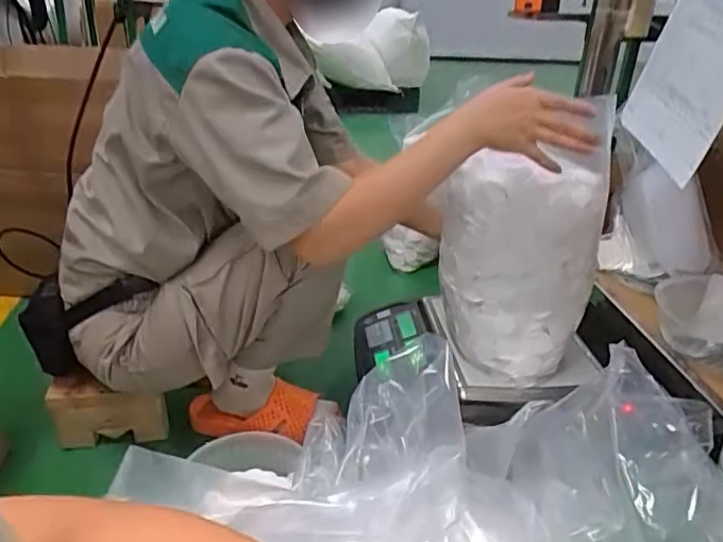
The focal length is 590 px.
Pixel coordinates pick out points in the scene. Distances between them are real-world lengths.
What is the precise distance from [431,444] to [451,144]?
1.070 ft

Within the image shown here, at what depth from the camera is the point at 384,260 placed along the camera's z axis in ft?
5.017

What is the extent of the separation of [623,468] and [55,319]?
2.688ft

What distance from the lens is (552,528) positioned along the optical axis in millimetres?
649

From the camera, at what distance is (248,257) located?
738 millimetres

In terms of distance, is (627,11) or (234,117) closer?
(234,117)

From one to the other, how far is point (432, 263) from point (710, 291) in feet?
2.217

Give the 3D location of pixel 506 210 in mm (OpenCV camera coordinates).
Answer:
(196, -81, 803)

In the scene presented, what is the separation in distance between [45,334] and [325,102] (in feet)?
1.946

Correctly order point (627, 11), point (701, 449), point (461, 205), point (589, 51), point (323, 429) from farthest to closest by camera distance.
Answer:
point (589, 51), point (627, 11), point (461, 205), point (323, 429), point (701, 449)

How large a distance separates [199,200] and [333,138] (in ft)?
0.958

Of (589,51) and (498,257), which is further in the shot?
(589,51)

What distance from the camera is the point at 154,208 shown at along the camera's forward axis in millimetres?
795

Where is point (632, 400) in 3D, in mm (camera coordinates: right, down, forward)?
(305, 146, 670)

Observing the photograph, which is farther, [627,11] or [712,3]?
[627,11]

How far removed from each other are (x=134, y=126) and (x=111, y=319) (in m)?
0.260

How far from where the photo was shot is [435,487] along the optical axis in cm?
56.0

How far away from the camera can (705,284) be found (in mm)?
964

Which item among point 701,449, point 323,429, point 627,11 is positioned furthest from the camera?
point 627,11

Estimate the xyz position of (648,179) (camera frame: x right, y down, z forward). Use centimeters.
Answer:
(52.6, -16.9, 109.2)

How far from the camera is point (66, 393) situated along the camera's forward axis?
0.925 meters

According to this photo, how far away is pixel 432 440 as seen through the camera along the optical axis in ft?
1.911

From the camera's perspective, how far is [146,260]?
79.8cm
